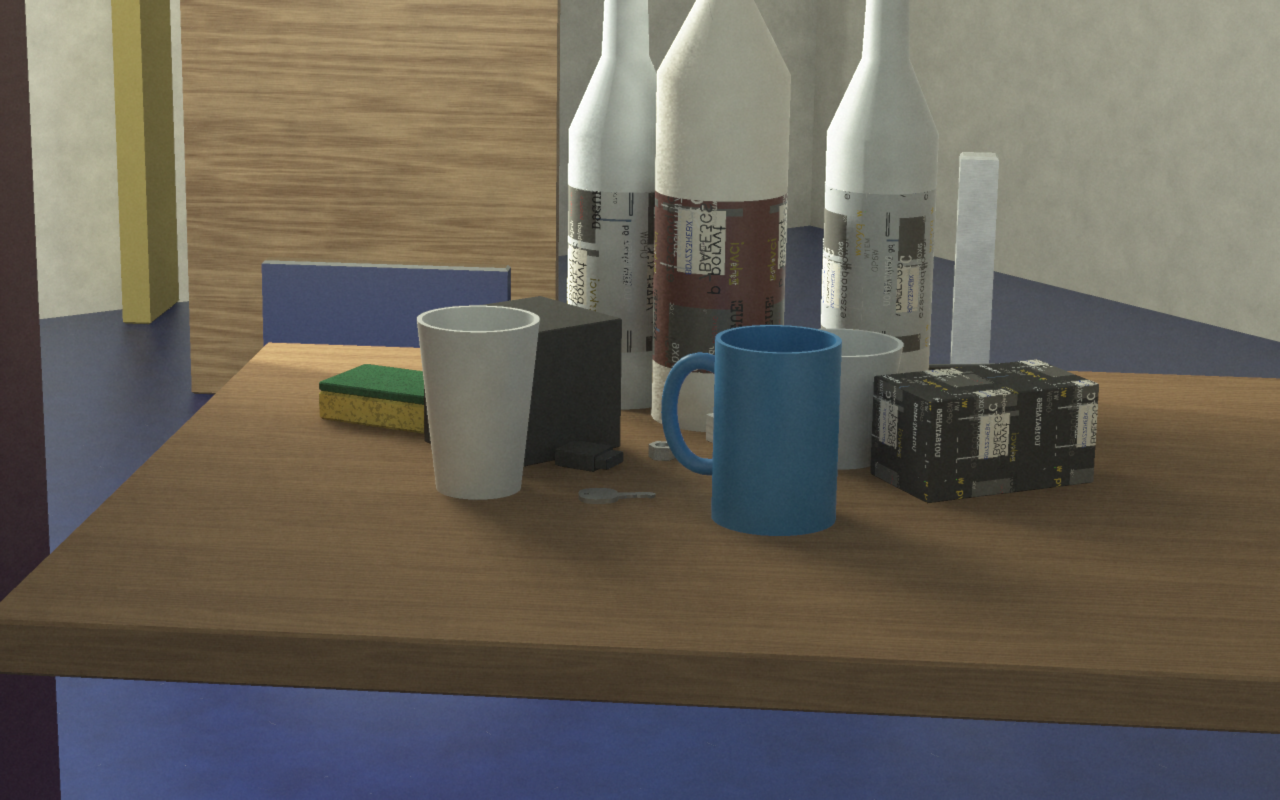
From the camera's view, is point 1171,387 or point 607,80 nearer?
point 607,80

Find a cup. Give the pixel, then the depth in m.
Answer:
[478,396], 1.513 m

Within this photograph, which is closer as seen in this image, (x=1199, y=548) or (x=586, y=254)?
(x=1199, y=548)

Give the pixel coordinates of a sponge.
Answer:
[375, 397]

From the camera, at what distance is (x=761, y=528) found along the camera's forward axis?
1474 millimetres

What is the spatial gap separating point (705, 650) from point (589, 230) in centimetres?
50.6

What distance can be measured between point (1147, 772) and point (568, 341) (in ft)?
4.51

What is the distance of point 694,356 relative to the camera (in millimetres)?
1504

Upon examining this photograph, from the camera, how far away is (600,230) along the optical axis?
172.2 cm

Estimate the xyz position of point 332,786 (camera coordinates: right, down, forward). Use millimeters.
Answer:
(-325, 408, 2698)

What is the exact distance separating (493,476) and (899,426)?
0.820 ft

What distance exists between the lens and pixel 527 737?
2839 mm

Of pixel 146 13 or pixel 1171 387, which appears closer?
pixel 1171 387

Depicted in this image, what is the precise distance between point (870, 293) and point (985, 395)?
21.5 centimetres

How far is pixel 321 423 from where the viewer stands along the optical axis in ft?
5.58

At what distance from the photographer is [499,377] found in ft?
4.96

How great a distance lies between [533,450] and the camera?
1.61 metres

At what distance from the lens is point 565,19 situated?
5.38 metres

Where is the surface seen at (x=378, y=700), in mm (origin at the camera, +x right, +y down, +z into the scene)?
(-301, 346, 2941)
